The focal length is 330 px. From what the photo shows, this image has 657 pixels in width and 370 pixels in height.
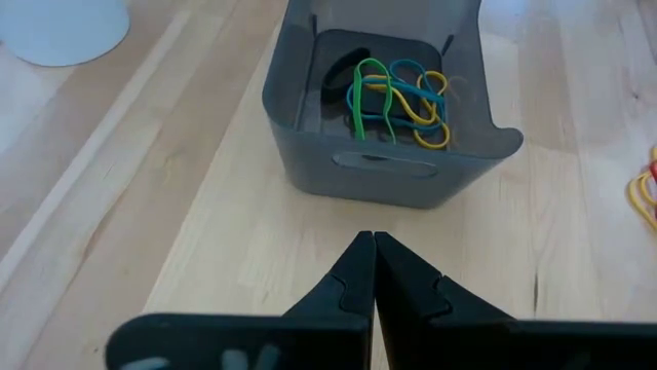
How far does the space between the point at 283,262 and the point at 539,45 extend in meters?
0.330

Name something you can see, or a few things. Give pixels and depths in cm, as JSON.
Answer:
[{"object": "bin", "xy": [385, 163], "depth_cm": 18.3}]

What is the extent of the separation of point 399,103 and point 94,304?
0.793 feet

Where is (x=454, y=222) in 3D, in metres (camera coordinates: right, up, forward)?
(0.087, -0.024, 0.234)

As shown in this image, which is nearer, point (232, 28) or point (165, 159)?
point (165, 159)

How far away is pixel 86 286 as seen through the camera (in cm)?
19.6

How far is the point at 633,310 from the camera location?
8.47 inches

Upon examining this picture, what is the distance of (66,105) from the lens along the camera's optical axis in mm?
254

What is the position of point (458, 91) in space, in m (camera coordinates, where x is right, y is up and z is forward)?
(0.103, 0.079, 0.270)

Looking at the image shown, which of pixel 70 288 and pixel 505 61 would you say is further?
pixel 505 61

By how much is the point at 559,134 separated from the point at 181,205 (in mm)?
307

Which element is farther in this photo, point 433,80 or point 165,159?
point 433,80

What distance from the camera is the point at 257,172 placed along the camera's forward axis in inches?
9.46

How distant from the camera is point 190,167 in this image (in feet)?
0.781

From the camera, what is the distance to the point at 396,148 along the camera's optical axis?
16.5 cm

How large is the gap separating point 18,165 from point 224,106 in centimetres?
14.5

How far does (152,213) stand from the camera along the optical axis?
0.721ft

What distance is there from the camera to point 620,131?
0.942 ft
